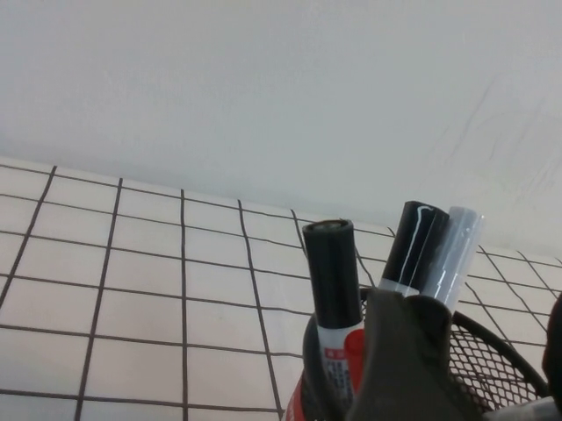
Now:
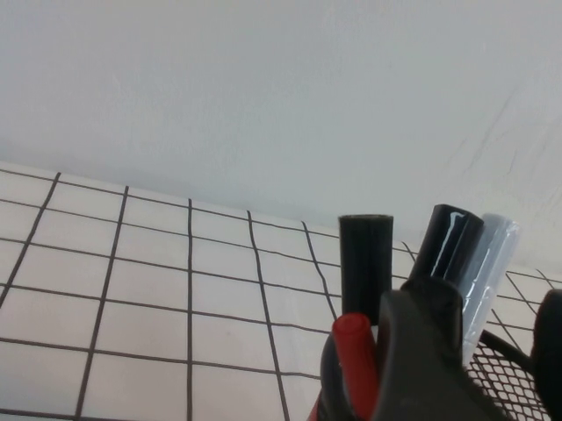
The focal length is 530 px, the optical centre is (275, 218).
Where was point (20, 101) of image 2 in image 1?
[15, 97]
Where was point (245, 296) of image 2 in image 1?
[236, 281]
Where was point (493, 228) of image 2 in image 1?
[458, 221]
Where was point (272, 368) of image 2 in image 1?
[262, 349]
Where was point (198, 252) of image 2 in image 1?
[190, 241]
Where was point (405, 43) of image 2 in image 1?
[387, 36]
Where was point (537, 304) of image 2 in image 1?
[516, 285]
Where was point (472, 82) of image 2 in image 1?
[453, 73]
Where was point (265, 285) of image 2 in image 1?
[255, 271]
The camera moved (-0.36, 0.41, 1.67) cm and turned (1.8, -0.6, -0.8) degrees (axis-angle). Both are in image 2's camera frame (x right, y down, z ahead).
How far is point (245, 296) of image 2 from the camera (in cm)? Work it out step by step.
Match in image 1: (236, 281)
Lens distortion: small
Without the rotation = (236, 281) rotated by (-1.8, 0.6, 0.8) degrees = (240, 297)
Parallax in x = 240 - 245 = -5 px, too small to triangulate
Depth: about 34.1 cm
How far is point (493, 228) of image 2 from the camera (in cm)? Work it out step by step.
Match in image 1: (458, 221)
Lens distortion: small
Without the rotation = (458, 221) rotated by (-1.8, 0.6, 0.8) degrees = (464, 240)
Parallax in x = 464 - 493 = -29 px
Pixels from centre = 464 - 275 = 189 px
Depth = (focal length * move right - pixels from centre * move ahead) / parallax = (530 * (-0.36) - 189 * 1.67) / (-29) = (-190.8 - 315.63) / (-29) = -506.43 / (-29) = 17.5 cm
